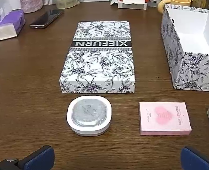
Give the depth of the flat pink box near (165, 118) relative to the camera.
I'd say 34.4 centimeters.
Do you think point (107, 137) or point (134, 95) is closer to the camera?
Point (107, 137), it seems.
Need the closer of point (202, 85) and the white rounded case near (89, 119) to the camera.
The white rounded case near (89, 119) is in front.
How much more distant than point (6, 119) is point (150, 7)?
40.3 centimeters, approximately.
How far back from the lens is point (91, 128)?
It's 32.4 centimeters away.
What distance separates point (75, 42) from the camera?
Close to 50.8 centimeters.
